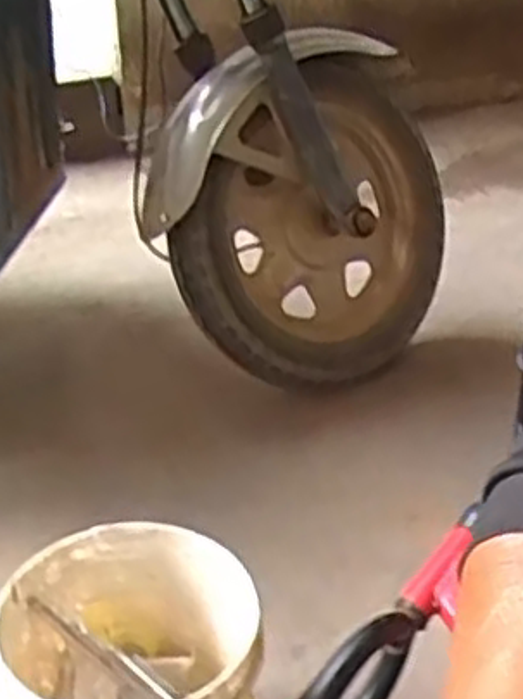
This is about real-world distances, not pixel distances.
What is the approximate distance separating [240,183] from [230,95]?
114 mm

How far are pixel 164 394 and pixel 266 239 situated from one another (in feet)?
0.895

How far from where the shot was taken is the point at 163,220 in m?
1.236

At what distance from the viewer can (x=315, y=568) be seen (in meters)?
1.172

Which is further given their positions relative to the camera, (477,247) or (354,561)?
(477,247)

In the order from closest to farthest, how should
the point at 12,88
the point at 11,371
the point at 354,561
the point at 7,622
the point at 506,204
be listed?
1. the point at 7,622
2. the point at 354,561
3. the point at 12,88
4. the point at 11,371
5. the point at 506,204

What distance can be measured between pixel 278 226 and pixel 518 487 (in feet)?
3.455

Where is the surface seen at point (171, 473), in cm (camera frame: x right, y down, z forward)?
(-11.1, 15.3, 130.7)

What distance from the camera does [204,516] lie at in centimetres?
123.2

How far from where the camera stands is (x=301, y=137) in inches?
53.39

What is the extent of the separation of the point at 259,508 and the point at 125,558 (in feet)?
1.140

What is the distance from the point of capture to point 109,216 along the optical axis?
2057 millimetres

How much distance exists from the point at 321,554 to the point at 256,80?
563mm

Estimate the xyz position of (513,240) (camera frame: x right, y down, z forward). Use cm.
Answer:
(46.3, -20.0, 193.2)

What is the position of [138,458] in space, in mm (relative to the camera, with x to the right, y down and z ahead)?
(-154, 137, 1335)

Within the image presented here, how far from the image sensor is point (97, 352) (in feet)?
5.137

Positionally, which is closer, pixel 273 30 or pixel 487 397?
pixel 273 30

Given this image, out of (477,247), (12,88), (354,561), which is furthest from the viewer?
(477,247)

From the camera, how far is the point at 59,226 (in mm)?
1951

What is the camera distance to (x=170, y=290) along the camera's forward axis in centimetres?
173.5

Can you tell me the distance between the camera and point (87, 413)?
143.2cm

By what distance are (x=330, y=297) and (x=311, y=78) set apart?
29.2 cm

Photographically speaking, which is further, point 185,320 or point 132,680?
point 185,320
